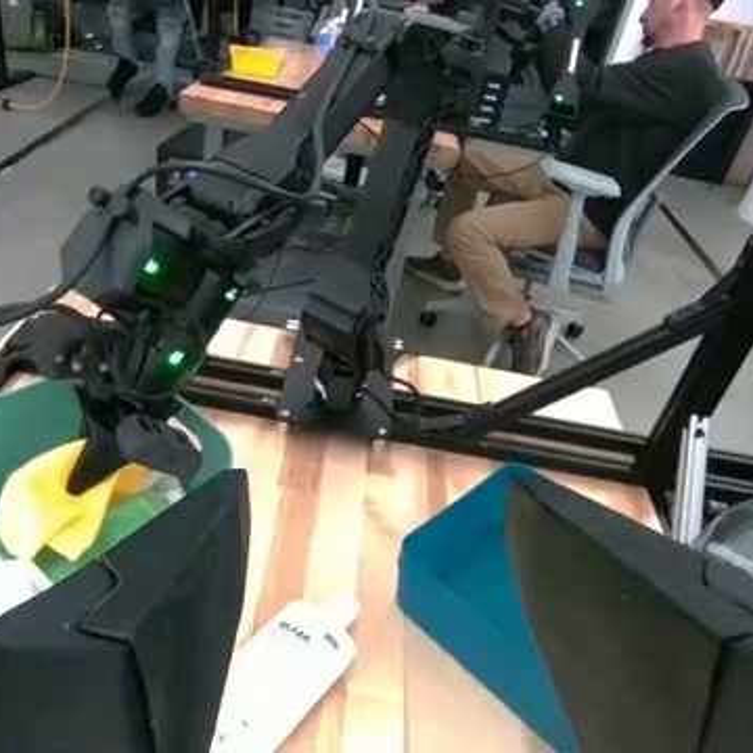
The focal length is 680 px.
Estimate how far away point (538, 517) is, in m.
0.09
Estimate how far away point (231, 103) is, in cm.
186.6
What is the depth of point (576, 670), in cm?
8.3
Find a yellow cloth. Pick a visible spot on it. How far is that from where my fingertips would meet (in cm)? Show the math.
Where the fingertips would meet: pixel (387, 501), depth ≈ 11.0 cm
Yellow cloth: pixel (53, 519), depth ≈ 49.6 cm
Ahead = object depth - fingertip depth = 49.6 - 11.0 = 38.6 cm
Right of the fingertips ≈ -20.9 cm
Down from the fingertips ≈ 8.2 cm
Straight-line distance = √(ahead² + right² + down²) = √(38.6² + (-20.9)² + 8.2²) = 44.7 cm
